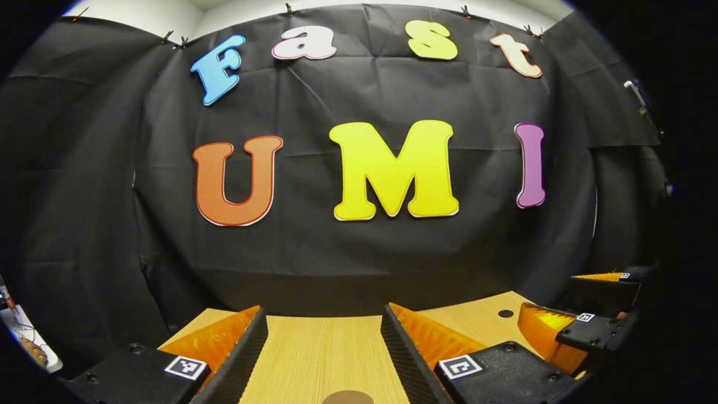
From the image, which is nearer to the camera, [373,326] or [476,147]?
[373,326]

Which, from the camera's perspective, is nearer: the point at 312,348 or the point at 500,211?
the point at 312,348

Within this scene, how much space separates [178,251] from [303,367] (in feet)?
1.673

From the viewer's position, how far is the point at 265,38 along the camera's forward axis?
599 mm

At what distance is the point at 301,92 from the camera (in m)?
0.610

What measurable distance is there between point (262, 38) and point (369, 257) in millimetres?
899

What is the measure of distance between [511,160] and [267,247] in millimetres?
764

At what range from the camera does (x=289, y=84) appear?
60.8cm

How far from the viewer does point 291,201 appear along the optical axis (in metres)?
0.592

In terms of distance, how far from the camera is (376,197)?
613 mm

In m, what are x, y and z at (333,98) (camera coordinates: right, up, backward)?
(-0.066, 0.334, -0.614)

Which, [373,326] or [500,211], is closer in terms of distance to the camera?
[373,326]

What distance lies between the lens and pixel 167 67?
0.529 metres

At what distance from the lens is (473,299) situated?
2.104 feet

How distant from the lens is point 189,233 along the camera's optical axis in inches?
21.73

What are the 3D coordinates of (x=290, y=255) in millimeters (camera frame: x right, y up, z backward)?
(-177, -157, -581)

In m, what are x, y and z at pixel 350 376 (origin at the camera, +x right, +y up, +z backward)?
(-0.003, -0.392, -0.352)

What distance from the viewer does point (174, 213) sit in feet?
1.780

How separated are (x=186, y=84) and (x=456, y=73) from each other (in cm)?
92.4

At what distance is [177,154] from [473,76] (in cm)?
101.3

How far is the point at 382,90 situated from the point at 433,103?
155mm
